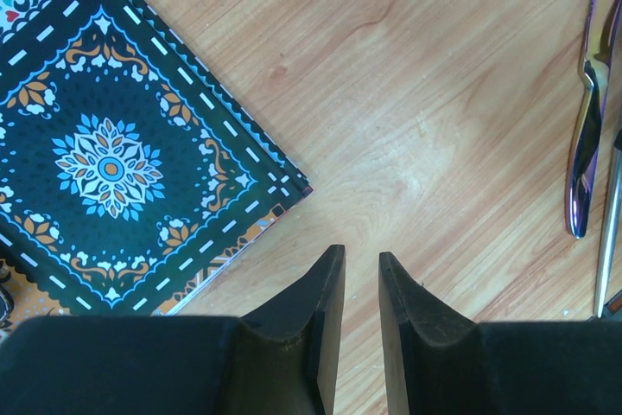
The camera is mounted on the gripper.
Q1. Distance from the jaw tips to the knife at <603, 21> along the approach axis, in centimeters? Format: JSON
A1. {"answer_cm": 14.7}

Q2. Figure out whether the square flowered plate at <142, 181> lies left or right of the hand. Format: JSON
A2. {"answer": "left"}

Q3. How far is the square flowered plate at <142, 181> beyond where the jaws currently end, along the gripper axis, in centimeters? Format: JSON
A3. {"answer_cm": 4.7}

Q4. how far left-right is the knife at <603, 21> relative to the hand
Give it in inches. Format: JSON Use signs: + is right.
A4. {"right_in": 5.5}

